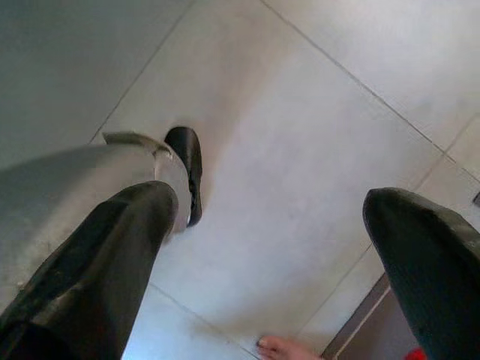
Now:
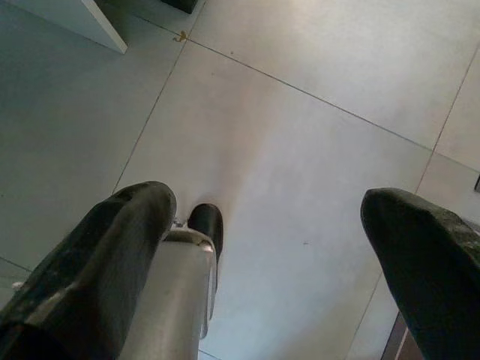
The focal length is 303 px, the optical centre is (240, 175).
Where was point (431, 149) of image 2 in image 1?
[443, 151]
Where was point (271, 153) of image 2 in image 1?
[280, 116]
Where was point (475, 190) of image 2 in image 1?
[474, 202]
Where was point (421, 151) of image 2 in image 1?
[432, 150]
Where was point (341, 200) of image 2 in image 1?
[338, 181]
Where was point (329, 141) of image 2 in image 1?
[342, 118]
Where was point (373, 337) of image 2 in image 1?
[332, 318]
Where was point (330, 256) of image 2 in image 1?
[312, 233]
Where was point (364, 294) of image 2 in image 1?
[336, 277]
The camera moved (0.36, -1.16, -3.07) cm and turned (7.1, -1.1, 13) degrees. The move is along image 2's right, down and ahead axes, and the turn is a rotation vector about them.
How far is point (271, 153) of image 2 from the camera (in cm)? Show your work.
Match in image 1: (280, 116)
Lens distortion: small
Corrected for the turn = (280, 116) rotated by (-7.1, 1.1, -13) degrees = (275, 146)
Shift in y = 146 - 153 = -7 px, too small to triangulate
Estimated depth ≈ 62.6 cm
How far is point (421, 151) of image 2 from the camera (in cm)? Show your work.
Match in image 1: (432, 150)
Lens distortion: small
Corrected for the turn = (432, 150) rotated by (-7.1, 1.1, -13) degrees = (432, 144)
Shift in x = 432 - 421 = 11 px
Pixels from centre = 432 - 240 = 192 px
Depth = (focal length · move right - pixels from centre · move ahead) / shift = (303 · 0.36 - 192 · (-3.07)) / 11 = (109.08 - (-589.44)) / 11 = 698.52 / 11 = 63.5 cm
